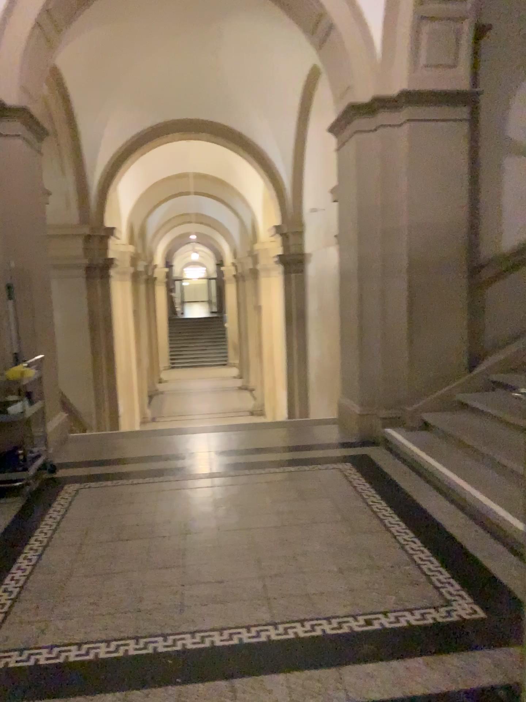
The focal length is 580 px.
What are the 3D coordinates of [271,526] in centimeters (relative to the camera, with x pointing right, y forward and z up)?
(4, 352, -108)

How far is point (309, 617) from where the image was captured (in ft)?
8.35

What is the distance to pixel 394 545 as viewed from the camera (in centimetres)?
321

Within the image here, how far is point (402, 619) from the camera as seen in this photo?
2.50 metres

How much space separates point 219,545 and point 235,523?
1.01 ft

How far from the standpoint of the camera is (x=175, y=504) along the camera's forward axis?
3.93m

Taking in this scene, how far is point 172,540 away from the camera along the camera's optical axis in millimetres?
3373

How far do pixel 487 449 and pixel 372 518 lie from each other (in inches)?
43.7

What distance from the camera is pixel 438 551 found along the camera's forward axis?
313 centimetres

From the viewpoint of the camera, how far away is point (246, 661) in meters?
2.26

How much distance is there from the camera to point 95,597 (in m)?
2.77

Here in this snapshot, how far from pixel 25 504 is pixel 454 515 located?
2.88 metres

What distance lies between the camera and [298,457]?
4902 millimetres

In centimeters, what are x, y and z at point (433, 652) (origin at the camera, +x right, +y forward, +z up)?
(67, 229, -120)

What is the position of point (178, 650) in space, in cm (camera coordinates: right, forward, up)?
(-35, 235, -122)
